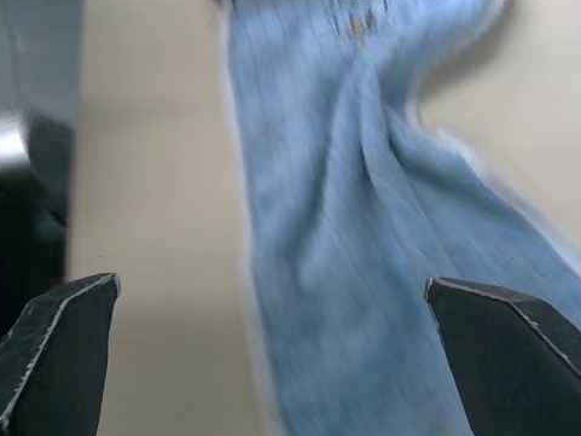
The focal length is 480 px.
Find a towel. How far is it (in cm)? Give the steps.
Location: (370, 204)
Edge pixels: (250, 254), (547, 222)
Size in the image = √((547 - 250)² + (254 - 222)²) = 299 px
True size ≈ 15.5 cm
Distance from the camera = focal length · true size / size in the image = 480 · 15.5 / 299 = 24.9 cm
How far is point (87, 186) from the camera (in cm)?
27.9
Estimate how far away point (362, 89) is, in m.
0.280
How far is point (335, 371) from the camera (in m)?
0.220
